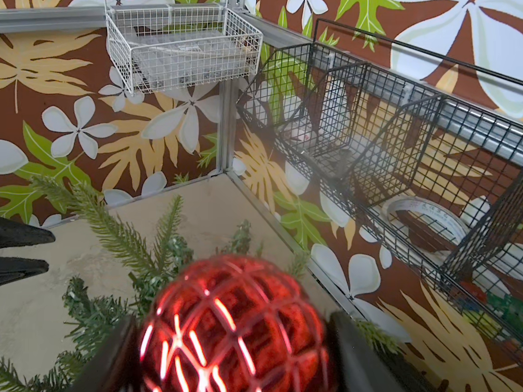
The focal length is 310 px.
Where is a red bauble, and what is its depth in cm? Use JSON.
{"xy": [238, 372], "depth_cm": 6.5}
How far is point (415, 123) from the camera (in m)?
0.426
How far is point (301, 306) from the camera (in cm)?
7.7
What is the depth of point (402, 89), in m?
0.396
